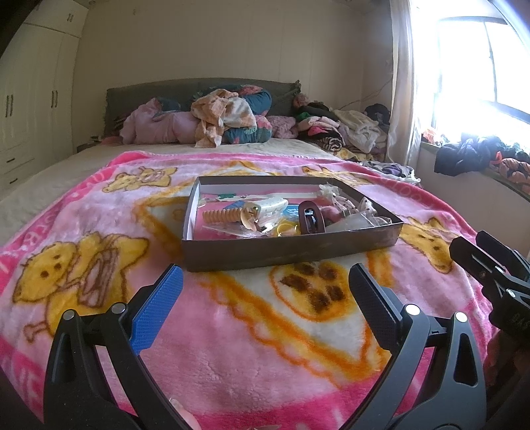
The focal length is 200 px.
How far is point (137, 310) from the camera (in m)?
0.063
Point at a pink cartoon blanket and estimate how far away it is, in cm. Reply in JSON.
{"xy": [252, 347], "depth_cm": 13.1}
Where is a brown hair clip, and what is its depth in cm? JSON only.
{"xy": [311, 218], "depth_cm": 27.9}
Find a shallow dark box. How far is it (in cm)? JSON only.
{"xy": [282, 253], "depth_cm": 21.4}
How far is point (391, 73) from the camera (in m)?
1.475
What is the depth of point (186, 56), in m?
1.664
